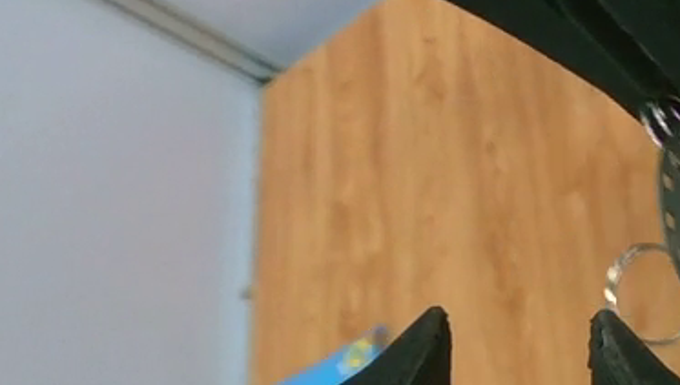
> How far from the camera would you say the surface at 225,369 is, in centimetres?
Roughly 85.1 centimetres from the viewpoint.
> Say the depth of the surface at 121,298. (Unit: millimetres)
That's 816 millimetres.
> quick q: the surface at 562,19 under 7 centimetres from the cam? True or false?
false
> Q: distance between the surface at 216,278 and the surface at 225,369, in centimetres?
Somewhere around 10.2 centimetres.
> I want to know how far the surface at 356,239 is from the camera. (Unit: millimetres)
The camera is 772 millimetres from the surface at 356,239.
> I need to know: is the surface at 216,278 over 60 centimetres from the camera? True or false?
true
